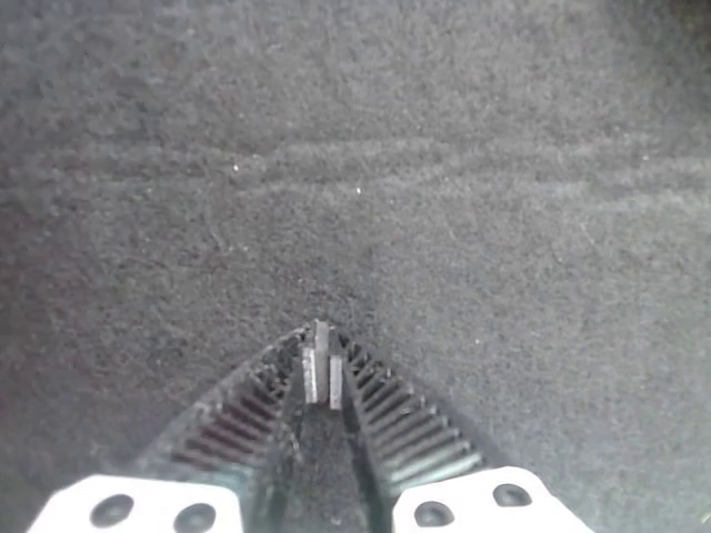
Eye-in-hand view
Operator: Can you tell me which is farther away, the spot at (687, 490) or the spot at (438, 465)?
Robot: spot at (687, 490)
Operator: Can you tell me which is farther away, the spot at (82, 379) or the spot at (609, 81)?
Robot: spot at (82, 379)
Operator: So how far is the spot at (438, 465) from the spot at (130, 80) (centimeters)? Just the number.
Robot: 12.1
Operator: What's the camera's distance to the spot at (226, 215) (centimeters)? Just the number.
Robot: 13.7
